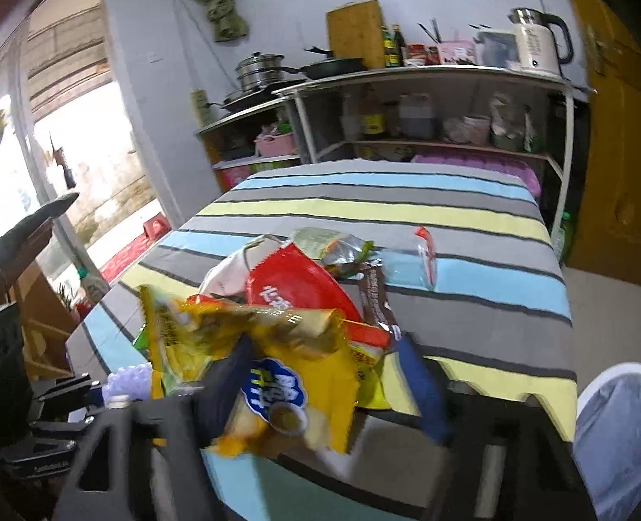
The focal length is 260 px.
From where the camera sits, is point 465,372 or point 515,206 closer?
point 465,372

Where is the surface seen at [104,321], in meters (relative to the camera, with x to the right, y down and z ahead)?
(-0.314, 0.085, 0.271)

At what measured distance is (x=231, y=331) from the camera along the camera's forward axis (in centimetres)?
11.5

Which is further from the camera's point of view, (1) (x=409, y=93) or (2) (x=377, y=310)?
(1) (x=409, y=93)

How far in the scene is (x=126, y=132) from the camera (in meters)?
2.746

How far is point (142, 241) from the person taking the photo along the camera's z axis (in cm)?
196.4

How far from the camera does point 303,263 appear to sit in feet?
0.627

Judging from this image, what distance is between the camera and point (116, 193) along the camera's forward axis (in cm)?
297.0

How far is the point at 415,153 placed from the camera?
109.5 cm

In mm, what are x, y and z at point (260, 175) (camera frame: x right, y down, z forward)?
(-140, -201, 574)

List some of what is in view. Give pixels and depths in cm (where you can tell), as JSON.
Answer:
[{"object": "pale liner", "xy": [620, 435]}, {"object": "bag", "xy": [290, 367], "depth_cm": 11.8}]

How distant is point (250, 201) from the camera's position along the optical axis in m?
0.455

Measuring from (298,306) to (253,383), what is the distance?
6.3 cm

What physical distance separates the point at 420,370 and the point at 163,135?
1.533m

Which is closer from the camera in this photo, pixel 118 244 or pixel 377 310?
pixel 377 310

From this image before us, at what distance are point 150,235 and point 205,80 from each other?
4.560 feet

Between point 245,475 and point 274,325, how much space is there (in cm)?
10.3

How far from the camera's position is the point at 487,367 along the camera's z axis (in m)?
0.133
